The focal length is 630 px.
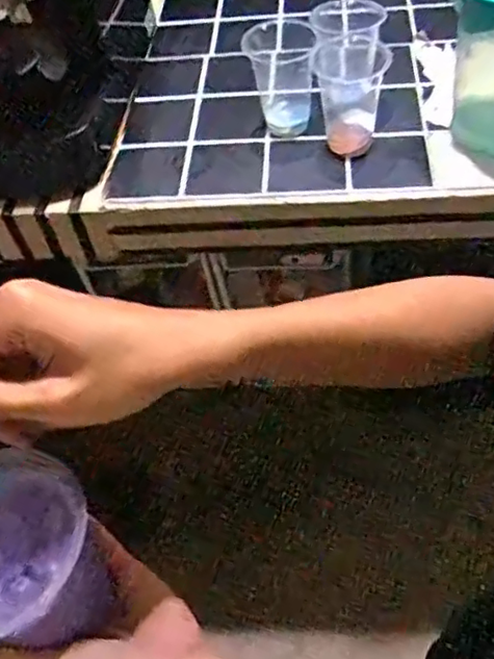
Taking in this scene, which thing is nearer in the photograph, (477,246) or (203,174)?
(477,246)

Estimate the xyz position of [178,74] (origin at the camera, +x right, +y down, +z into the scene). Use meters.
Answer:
(-0.100, -0.374, 0.908)

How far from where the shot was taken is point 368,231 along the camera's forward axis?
72.5cm

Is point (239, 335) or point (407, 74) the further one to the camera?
point (407, 74)

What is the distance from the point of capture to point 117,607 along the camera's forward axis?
1.247 feet

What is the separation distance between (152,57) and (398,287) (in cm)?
67.3

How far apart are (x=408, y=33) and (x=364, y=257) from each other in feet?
1.096

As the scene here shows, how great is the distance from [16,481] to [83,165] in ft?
1.949

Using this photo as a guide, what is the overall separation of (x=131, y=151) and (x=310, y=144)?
0.758ft

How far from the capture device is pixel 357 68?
0.754 meters

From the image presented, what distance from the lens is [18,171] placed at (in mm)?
853

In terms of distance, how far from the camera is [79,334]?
29.5cm

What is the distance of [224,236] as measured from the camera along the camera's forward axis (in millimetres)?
773

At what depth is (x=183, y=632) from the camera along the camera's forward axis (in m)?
0.386

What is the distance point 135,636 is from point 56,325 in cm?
19.8

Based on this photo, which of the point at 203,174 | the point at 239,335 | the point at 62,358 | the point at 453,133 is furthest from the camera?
the point at 203,174

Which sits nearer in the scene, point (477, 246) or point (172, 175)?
point (477, 246)

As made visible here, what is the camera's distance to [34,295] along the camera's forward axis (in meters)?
0.291

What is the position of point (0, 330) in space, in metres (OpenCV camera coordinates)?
(-0.110, 0.000, 0.291)

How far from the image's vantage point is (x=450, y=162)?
0.749m

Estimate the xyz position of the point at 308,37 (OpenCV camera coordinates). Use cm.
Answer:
(9.0, -42.8, 89.8)

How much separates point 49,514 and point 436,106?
69.2cm

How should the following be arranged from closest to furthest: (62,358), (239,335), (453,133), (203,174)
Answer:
1. (62,358)
2. (239,335)
3. (453,133)
4. (203,174)
